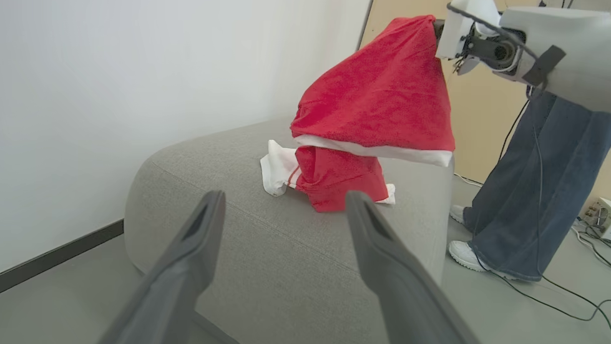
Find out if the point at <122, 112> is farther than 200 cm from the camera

No

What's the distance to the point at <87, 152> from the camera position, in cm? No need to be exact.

62 cm

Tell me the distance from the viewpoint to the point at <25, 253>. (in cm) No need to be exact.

58 cm

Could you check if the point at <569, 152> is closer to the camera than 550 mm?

No

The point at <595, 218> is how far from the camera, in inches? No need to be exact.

62 in

